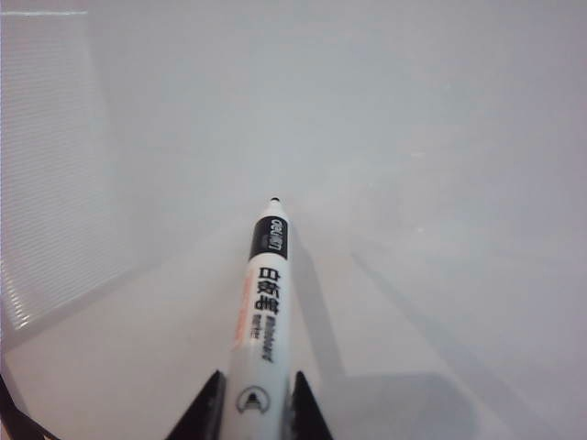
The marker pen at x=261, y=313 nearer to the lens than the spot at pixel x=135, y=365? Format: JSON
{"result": true}
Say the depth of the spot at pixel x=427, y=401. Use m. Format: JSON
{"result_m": 0.222}
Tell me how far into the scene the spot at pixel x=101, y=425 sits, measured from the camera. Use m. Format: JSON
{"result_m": 0.472}
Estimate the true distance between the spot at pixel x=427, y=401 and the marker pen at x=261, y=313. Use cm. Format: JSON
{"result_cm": 15.2}
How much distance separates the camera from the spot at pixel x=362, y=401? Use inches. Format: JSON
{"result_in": 9.6}
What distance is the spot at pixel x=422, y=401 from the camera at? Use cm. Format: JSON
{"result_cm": 22.3}
